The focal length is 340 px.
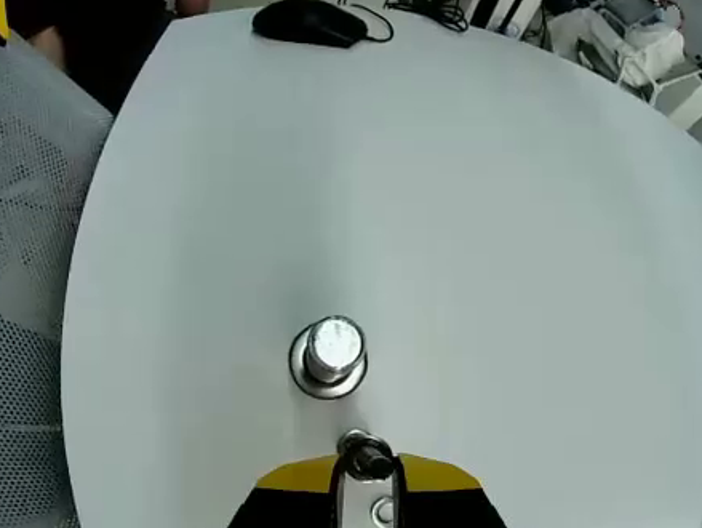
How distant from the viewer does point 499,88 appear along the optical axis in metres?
0.292

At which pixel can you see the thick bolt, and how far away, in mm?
[331, 354], 102 mm

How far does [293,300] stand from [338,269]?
0.099 feet

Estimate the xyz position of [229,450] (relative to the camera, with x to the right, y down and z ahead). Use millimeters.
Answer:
(-62, 92, 143)

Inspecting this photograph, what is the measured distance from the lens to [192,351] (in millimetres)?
160

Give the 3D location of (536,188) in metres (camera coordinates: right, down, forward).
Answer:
(0.148, -0.066, 0.240)

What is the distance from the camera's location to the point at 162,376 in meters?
0.153

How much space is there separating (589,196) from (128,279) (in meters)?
0.366

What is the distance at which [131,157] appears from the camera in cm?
20.6

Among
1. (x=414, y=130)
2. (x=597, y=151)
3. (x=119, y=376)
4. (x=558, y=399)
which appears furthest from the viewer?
(x=597, y=151)

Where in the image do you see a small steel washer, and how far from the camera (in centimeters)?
(382,512), 13.9 centimeters

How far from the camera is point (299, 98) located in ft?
0.794

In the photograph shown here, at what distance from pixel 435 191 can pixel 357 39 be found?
0.183 meters

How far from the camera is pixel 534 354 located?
0.184 metres

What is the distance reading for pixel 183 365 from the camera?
15.7 cm

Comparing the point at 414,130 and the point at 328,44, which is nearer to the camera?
the point at 414,130

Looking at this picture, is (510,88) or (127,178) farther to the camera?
(510,88)

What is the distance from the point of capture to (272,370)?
16.2 cm

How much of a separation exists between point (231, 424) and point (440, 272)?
14.5 cm
